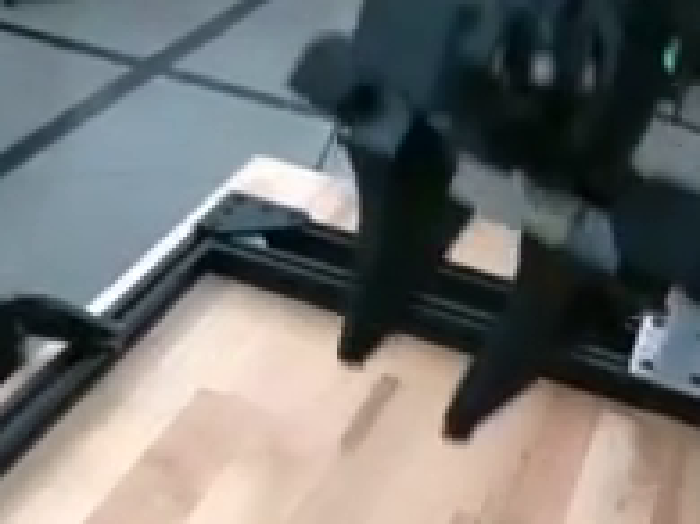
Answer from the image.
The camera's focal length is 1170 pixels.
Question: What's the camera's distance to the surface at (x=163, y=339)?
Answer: Along the camera's viewing axis, the surface at (x=163, y=339) is 0.70 m out.

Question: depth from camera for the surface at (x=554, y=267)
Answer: The surface at (x=554, y=267) is at a depth of 0.35 m.

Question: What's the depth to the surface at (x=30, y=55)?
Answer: The depth of the surface at (x=30, y=55) is 3.11 m.

